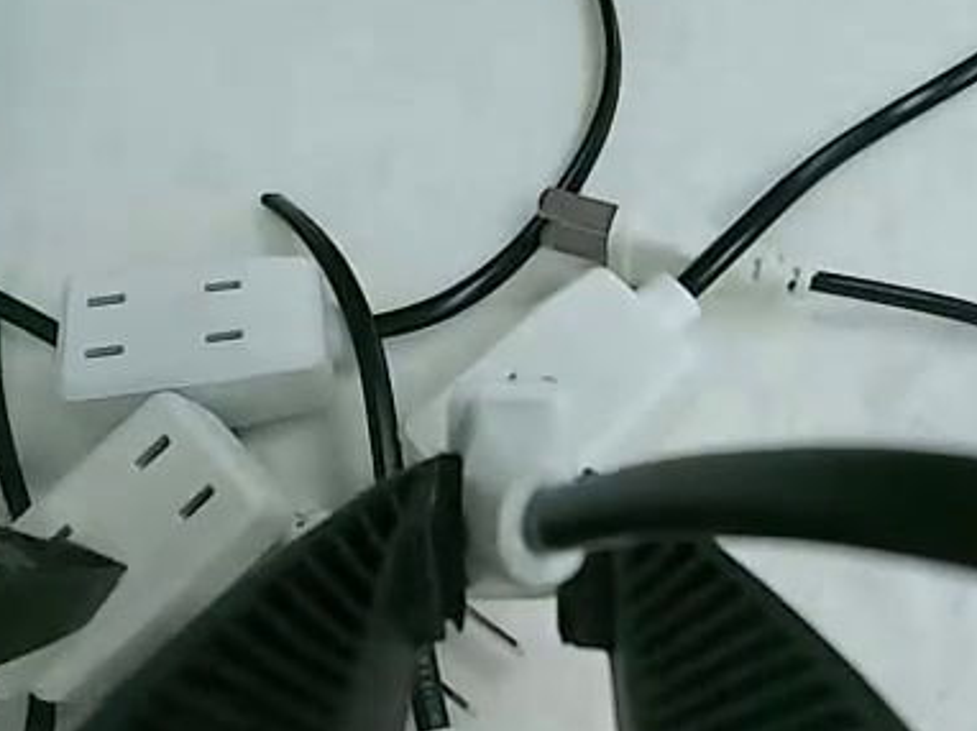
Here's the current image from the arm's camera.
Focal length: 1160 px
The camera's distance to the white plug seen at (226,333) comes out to 21.6 cm.
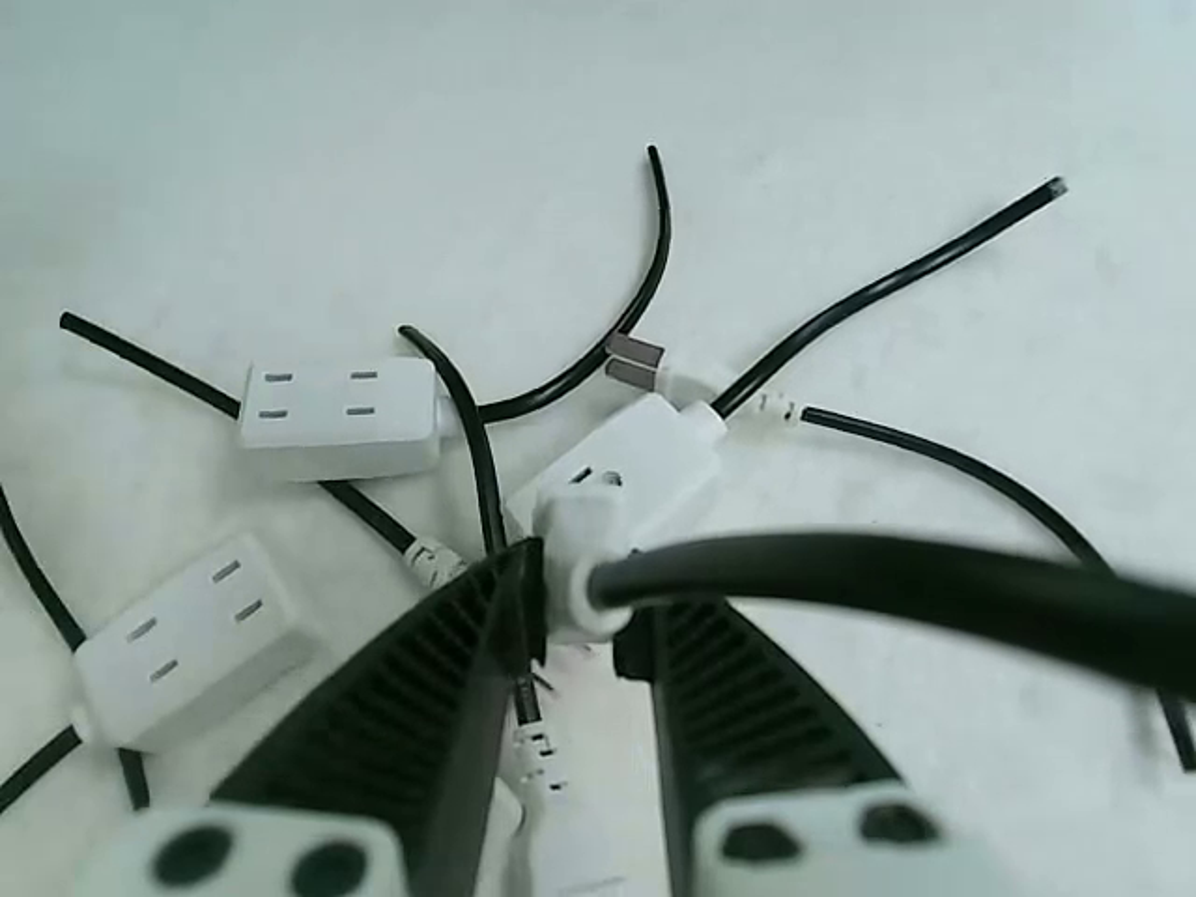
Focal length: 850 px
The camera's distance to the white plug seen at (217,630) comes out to 19.9 cm.
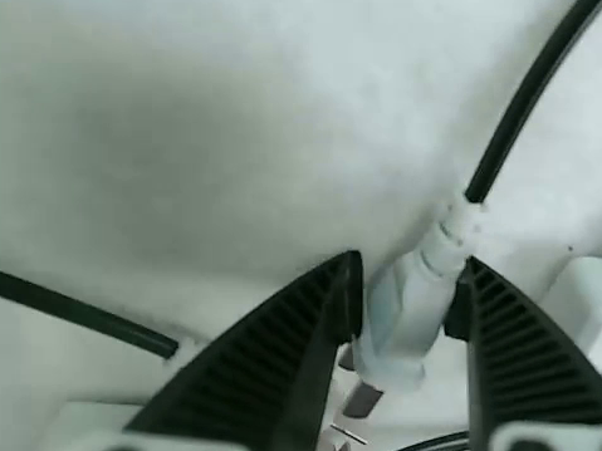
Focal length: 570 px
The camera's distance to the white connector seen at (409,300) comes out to 11.0 cm.
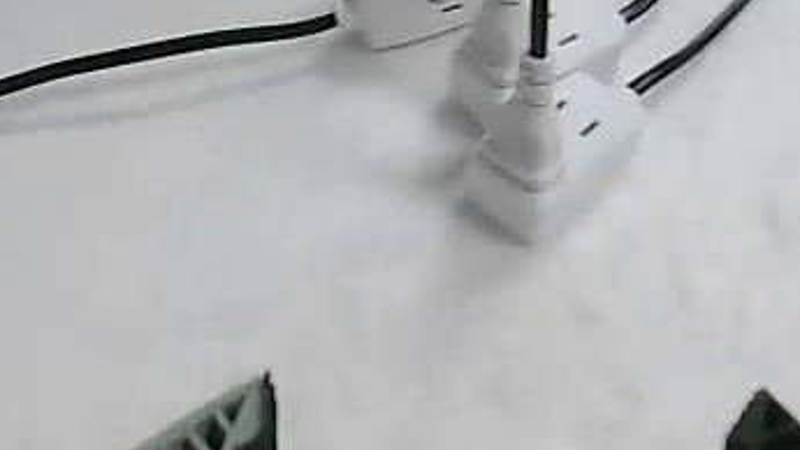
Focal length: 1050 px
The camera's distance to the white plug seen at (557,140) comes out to 26.7 cm.
